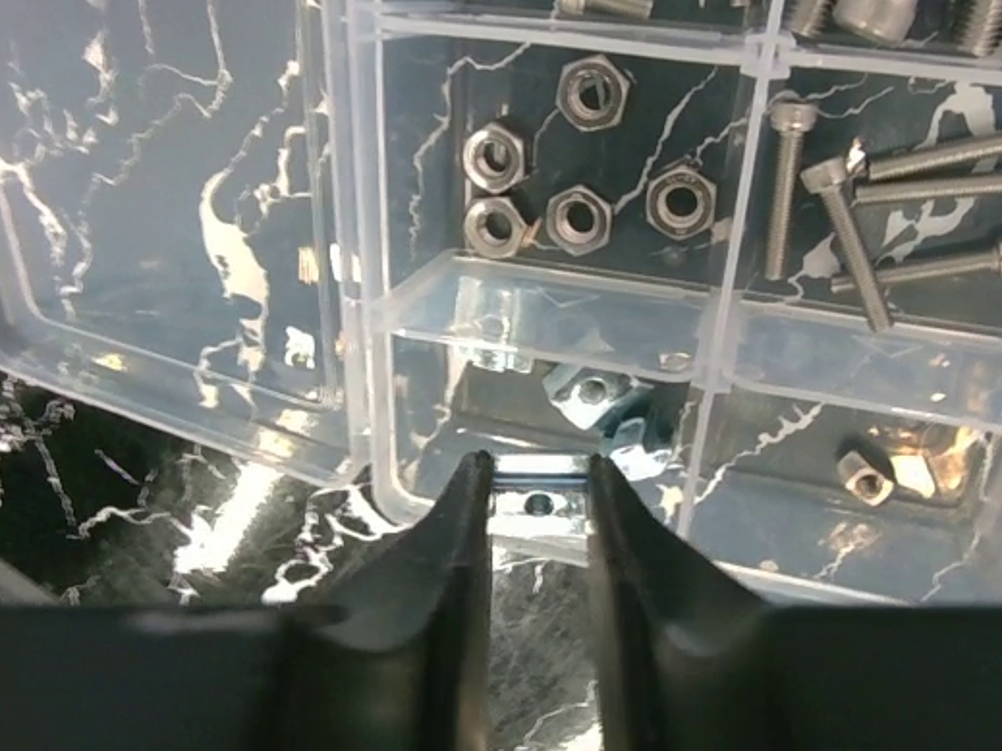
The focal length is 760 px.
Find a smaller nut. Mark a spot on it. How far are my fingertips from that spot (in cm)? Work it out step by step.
Where the fingertips would meet: at (543, 469), depth ≈ 14.9 cm
Smaller nut: at (680, 194), depth ≈ 15.4 cm
Forward = object depth - fingertip depth = 15.4 - 14.9 = 0.5 cm
Right of the fingertips ≈ 2.8 cm
Down from the fingertips ≈ -5.5 cm
Total distance = √(forward² + right² + down²) = √(0.5² + 2.8² + (-5.5)²) = 6.2 cm
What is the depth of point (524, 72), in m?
0.15
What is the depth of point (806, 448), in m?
0.17
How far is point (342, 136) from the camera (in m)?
0.13
